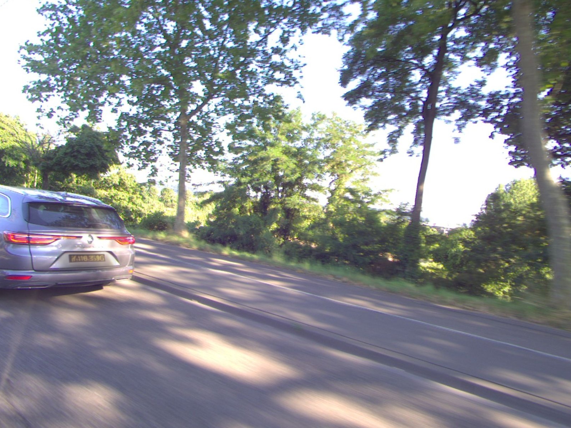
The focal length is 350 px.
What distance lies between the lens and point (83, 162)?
1866 centimetres

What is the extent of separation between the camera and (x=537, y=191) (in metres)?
6.39

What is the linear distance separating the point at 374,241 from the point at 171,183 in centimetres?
899

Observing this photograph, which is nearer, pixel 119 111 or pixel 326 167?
pixel 119 111

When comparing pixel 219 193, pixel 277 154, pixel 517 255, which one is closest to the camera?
pixel 517 255

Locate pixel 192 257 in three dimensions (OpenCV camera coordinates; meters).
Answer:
(-2.37, 1.08, 9.10)

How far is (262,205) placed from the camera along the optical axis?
3328 cm

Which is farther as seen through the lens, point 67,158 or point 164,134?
point 67,158

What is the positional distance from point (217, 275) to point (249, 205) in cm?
2235

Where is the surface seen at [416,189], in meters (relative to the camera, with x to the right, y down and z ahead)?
(5.28, -0.93, 14.10)

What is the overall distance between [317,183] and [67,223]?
99.0 feet

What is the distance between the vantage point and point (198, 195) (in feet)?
99.7

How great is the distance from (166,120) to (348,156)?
1750 cm

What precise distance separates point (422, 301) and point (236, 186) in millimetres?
23855

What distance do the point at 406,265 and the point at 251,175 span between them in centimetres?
1703

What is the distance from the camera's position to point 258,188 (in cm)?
3296

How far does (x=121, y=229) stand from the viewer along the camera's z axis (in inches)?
189

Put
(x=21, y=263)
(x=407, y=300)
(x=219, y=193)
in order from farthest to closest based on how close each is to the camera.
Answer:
(x=219, y=193) → (x=407, y=300) → (x=21, y=263)

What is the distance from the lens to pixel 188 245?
10.8 m

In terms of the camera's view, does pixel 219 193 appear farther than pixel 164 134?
Yes

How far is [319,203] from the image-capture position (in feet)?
114

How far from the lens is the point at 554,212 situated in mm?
6194

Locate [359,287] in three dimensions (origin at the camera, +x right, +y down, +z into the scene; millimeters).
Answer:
(1596, 1514, 7458)
